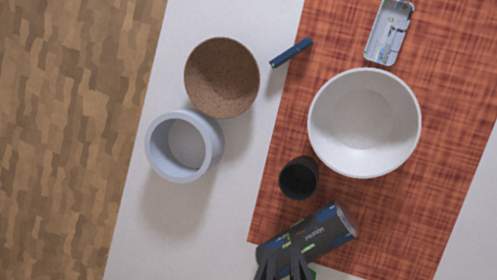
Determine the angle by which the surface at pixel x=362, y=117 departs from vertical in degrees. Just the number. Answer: 90
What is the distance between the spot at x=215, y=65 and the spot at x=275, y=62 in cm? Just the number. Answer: 9
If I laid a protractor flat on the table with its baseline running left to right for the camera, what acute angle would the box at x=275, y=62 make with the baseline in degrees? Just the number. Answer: 32
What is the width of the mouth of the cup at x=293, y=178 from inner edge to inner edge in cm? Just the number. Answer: 4
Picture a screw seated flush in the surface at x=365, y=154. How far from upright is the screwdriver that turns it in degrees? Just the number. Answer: 42
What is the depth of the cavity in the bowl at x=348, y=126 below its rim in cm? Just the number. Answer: 4
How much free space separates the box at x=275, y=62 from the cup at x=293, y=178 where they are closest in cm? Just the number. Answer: 11
